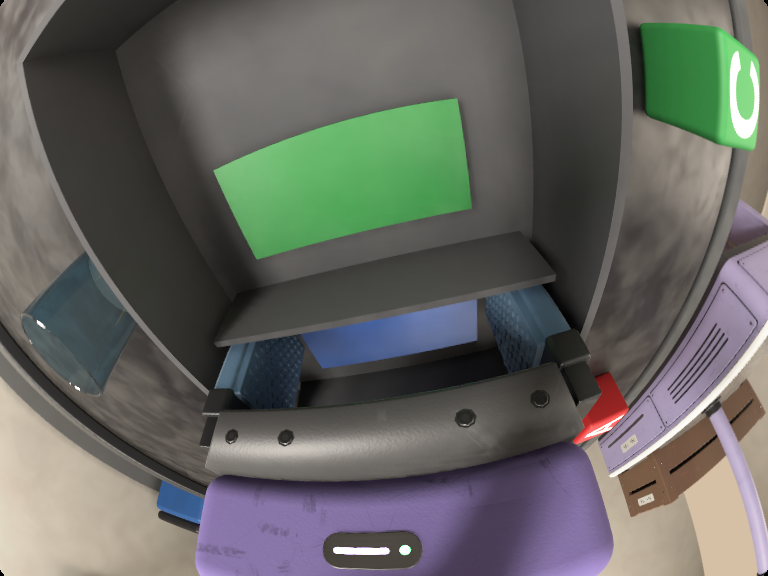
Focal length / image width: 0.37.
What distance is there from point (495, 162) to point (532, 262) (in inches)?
1.51

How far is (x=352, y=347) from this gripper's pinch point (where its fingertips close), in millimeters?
30

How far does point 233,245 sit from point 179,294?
31mm

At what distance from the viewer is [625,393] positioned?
0.821ft

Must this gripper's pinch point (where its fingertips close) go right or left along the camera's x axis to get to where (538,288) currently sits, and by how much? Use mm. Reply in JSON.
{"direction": "right", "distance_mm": 53}

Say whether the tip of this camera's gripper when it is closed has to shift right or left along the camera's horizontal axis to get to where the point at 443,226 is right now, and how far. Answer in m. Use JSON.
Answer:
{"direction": "right", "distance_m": 0.023}

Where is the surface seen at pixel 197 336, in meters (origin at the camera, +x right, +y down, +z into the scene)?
(-0.075, 0.020, 0.098)

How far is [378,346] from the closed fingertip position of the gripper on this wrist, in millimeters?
25

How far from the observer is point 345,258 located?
0.12 m

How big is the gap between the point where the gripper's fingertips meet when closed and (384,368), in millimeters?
50

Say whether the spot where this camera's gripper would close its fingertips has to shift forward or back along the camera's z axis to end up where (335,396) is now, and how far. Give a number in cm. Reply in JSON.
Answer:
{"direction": "forward", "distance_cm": 2.5}

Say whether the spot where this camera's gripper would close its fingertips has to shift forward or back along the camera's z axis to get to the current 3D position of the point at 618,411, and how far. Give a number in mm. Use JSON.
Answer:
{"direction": "forward", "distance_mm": 38}

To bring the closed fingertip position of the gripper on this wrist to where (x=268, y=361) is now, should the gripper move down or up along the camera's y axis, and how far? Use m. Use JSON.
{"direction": "down", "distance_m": 0.022}

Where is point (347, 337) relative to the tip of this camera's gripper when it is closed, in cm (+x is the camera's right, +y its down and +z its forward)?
(-1.8, 1.6, 0.8)

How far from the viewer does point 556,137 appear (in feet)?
0.23

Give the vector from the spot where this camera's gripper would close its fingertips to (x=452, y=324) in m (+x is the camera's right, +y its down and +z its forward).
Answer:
(0.033, 0.010, 0.005)

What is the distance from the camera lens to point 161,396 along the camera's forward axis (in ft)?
0.66

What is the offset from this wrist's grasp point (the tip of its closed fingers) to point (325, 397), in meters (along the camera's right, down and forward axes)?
(-0.034, 0.056, 0.026)

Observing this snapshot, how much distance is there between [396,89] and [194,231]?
9.7 cm

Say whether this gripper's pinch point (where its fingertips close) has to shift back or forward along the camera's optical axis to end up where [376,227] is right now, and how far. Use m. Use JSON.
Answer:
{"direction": "back", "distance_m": 0.028}
